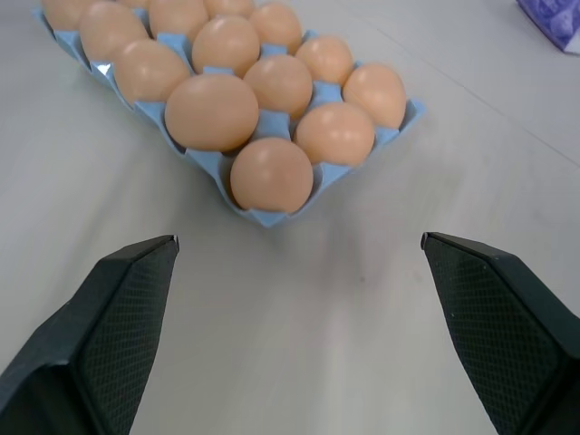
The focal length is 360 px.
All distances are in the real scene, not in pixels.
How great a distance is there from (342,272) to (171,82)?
13.6 cm

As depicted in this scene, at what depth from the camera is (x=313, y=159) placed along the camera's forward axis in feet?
0.617

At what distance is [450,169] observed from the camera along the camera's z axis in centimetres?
24.2

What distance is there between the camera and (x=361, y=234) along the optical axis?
198 mm

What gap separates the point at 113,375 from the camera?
6.3cm

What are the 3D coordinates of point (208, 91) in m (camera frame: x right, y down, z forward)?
(-0.037, -0.061, 0.174)

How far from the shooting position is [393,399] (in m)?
0.147

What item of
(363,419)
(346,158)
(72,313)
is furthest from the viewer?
(346,158)

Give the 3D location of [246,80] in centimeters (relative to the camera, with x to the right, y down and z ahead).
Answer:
(-2.3, -7.8, 20.4)

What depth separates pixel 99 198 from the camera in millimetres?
188

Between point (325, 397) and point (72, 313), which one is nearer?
point (72, 313)

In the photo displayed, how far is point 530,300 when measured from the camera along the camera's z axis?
63 millimetres

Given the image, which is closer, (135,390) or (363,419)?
(135,390)

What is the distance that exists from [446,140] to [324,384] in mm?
194

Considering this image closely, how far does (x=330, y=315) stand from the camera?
168 millimetres

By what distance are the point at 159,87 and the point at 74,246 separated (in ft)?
0.303

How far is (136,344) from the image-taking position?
0.236ft

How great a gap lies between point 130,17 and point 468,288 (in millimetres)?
235

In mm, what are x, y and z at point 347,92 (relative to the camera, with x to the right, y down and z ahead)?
(37, -75, 217)

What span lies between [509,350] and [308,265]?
119 mm

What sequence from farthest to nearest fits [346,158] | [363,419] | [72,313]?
[346,158]
[363,419]
[72,313]

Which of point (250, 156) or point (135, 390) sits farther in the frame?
point (250, 156)

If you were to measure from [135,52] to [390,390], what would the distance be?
20.7 cm
